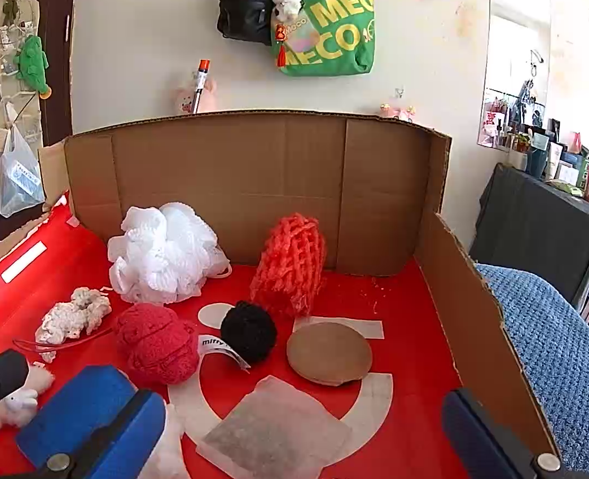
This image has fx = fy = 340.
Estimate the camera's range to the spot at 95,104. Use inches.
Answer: 48.2 in
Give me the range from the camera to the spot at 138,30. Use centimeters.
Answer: 108.4 cm
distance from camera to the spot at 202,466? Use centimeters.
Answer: 12.6 cm
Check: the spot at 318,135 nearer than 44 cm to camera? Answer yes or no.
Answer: yes
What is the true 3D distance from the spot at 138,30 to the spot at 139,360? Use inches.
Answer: 56.5 in
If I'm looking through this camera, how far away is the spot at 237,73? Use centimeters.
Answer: 114.0 cm
